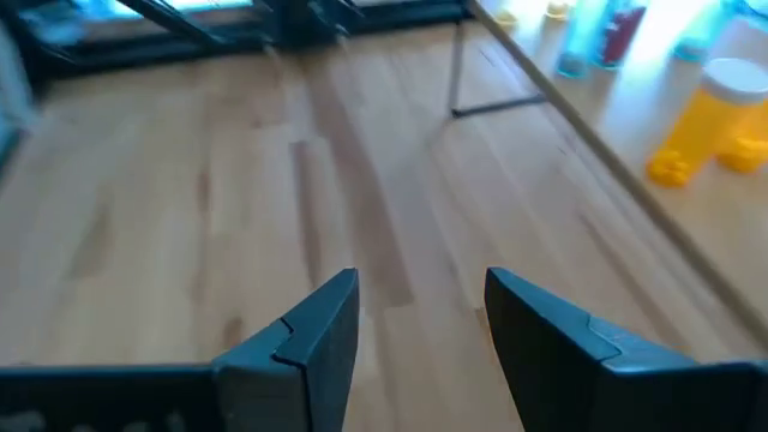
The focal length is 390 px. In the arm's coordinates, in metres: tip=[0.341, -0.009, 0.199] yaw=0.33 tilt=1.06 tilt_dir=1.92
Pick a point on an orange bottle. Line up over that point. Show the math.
Orange bottle: pixel (729, 96)
Spot straight below the gripper: below the picture
Error right in the picture ≈ 0.135 m
Error up in the picture ≈ 0.093 m
Picture right, in the arm's axes = (cos(yaw), sin(yaw)) = (cos(0.33), sin(0.33)) = (0.946, 0.324)
Picture up, in the arm's axes = (-sin(yaw), cos(yaw)) = (-0.324, 0.946)
Move = error right × picture right + error up × picture up = 0.135 × (0.946, 0.324) + 0.093 × (-0.324, 0.946) = (0.098, 0.132) m
Goal = tip + move = (0.341, -0.009) + (0.098, 0.132) = (0.439, 0.123) m
Distance to move = √(0.098² + 0.132²) = 0.164 m
Lined up before the move (within 0.02 m)? 0.164 ≥ 0.02, so no
